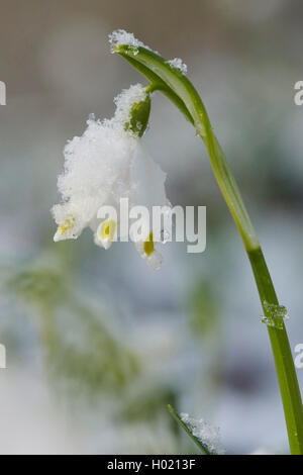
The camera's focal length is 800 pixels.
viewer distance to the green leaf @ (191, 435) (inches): 5.8
